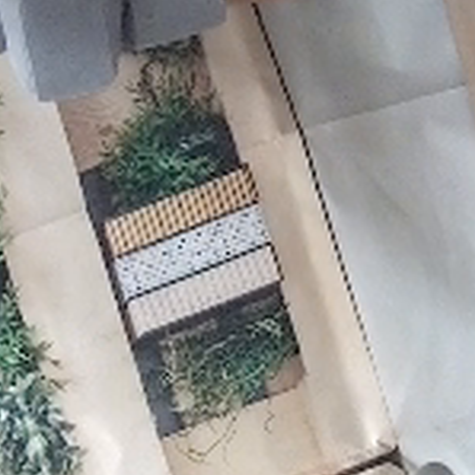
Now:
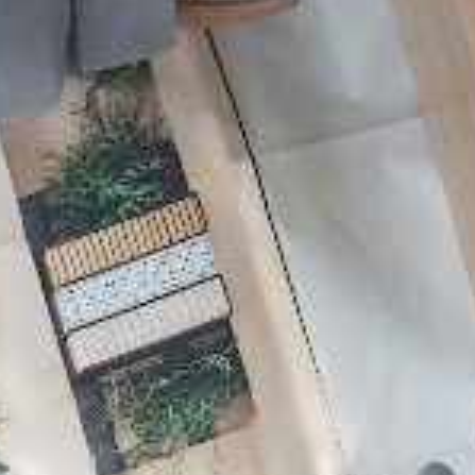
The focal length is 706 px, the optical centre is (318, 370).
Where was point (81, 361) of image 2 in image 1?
[141, 327]
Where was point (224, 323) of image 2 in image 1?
[275, 289]
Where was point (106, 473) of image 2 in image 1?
[166, 431]
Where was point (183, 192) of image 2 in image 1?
[234, 164]
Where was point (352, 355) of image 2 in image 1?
[397, 319]
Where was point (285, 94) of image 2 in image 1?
[330, 66]
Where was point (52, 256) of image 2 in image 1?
[112, 227]
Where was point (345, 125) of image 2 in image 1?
[389, 96]
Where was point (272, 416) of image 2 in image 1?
[321, 376]
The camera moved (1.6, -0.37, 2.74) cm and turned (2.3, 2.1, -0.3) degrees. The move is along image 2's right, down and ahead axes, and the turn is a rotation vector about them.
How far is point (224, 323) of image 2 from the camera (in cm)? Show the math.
In image 1: (275, 289)
Lens distortion: small, but non-square pixels can throw off triangulation
Estimated depth ≈ 52.9 cm
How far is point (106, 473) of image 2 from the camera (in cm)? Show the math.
In image 1: (166, 431)
Lens distortion: small, but non-square pixels can throw off triangulation
Estimated depth ≈ 52.7 cm
